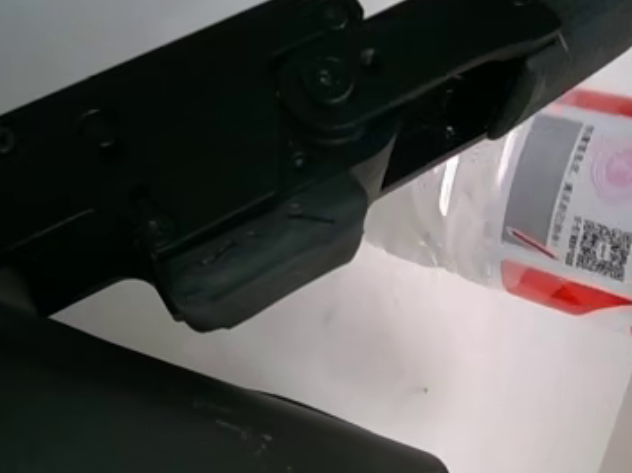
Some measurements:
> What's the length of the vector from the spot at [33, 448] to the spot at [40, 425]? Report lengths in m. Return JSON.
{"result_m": 0.002}
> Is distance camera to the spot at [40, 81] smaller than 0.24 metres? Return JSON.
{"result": true}
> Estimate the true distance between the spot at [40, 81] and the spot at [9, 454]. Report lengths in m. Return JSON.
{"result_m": 0.103}
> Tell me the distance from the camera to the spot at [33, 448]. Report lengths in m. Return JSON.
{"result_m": 0.056}
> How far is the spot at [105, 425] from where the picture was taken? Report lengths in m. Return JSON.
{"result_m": 0.060}
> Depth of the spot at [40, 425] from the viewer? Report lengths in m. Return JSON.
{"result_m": 0.056}
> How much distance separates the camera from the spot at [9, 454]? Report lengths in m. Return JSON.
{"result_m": 0.055}
